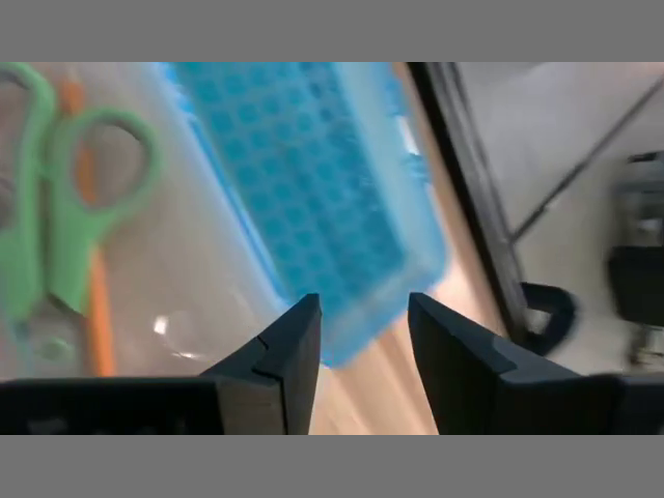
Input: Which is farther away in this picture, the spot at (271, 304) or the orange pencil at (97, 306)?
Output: spot at (271, 304)
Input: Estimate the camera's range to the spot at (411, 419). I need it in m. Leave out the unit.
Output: 0.299
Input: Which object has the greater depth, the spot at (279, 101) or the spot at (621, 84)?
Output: spot at (621, 84)
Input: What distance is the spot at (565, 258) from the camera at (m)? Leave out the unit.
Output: 2.277
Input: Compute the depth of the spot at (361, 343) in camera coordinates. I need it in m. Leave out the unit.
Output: 0.259
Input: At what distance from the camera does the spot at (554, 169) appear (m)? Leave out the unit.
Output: 2.255
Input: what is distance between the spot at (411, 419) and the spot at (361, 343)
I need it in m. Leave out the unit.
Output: 0.100
